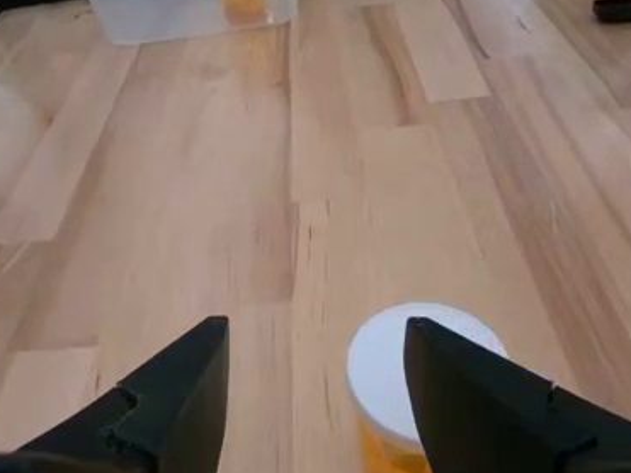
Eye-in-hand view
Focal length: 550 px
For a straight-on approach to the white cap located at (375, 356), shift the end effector 19 mm right and 31 mm down.
